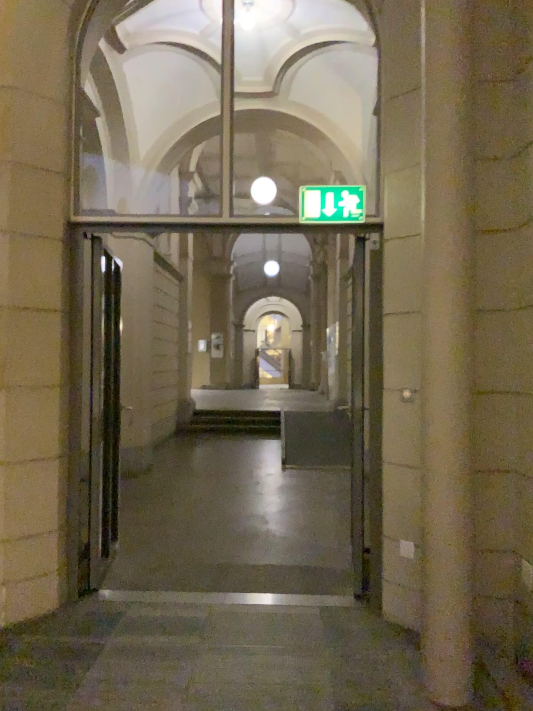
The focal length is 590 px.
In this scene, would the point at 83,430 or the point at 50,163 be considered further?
the point at 83,430

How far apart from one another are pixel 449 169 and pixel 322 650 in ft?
7.26

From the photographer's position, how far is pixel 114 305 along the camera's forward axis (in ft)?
12.9

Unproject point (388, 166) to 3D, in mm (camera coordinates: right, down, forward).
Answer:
(698, -1025, 3357)

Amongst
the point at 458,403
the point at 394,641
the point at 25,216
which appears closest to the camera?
the point at 458,403

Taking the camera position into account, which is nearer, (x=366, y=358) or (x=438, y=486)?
(x=438, y=486)

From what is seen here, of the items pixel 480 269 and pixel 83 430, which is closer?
pixel 480 269

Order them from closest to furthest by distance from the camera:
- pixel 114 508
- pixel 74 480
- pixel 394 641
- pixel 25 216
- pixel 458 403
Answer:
1. pixel 458 403
2. pixel 394 641
3. pixel 25 216
4. pixel 74 480
5. pixel 114 508

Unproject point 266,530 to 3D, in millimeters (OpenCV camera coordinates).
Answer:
(9, 1403, 4555)

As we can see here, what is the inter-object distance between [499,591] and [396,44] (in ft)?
9.62

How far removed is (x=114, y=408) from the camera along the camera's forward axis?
3.95 metres

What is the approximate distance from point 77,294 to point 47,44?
1.35 m

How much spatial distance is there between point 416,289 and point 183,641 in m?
2.05

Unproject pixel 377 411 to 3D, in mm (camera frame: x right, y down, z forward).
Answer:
(657, 371, 3473)

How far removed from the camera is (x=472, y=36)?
245 centimetres

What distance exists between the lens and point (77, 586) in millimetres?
3346

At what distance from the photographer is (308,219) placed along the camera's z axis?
333 centimetres

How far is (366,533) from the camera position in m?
3.48

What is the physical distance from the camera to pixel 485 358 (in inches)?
117

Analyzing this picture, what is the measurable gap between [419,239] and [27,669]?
2.58 m

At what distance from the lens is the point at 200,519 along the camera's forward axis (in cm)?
482

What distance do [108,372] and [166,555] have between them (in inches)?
50.5

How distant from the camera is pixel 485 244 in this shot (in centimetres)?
299
